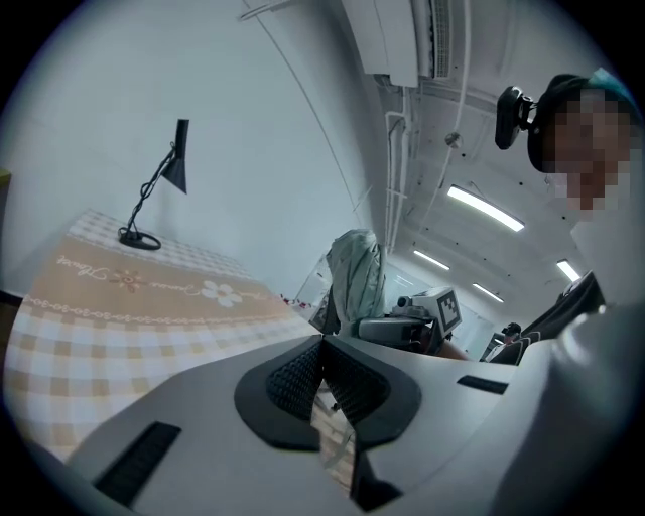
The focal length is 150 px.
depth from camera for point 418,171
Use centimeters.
254.9
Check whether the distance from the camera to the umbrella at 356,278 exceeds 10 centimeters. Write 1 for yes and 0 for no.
1
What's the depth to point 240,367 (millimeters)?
64
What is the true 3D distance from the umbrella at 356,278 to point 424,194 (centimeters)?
390.8
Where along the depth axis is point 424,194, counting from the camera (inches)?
116.8
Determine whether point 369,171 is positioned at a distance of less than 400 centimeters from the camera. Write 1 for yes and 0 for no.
1
